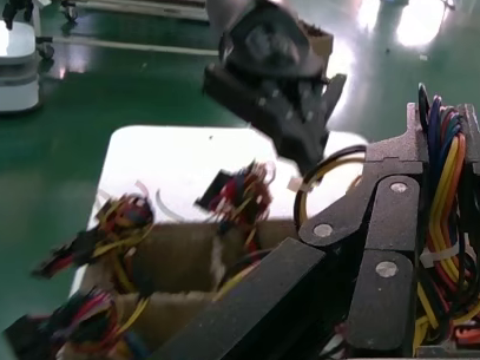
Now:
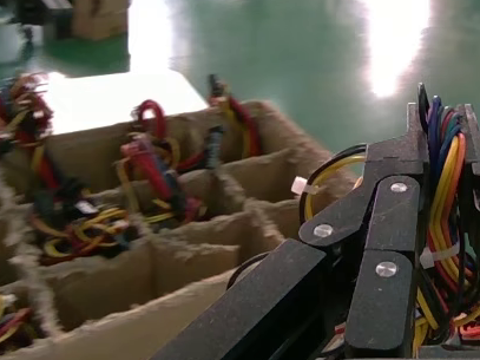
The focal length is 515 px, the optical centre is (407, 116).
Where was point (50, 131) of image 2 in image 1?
[264, 217]
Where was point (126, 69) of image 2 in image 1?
hidden
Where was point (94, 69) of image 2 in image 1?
hidden
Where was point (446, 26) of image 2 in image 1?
out of view
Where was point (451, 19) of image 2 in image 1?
out of view
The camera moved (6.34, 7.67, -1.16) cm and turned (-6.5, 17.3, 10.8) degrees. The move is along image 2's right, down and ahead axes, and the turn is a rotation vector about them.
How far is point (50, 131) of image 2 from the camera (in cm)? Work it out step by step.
Same point in image 1: (264, 217)
Lens distortion: small
Corrected for the turn = (264, 217) rotated by (6.5, -17.3, -10.8) degrees = (101, 210)
Disparity in y = 210 - 131 = 79 px
Pixels from centre = 210 - 116 = 94 px
Depth = (focal length * move down - pixels from centre * move ahead) / disparity = (515 * 7.67 - 94 * (-1.16)) / 79 = (3950.05 - (-109.04)) / 79 = 4059.09 / 79 = 51.4 cm
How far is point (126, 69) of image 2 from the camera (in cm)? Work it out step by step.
Same point in image 1: hidden, so can't triangulate
Depth by eye: about 273.0 cm
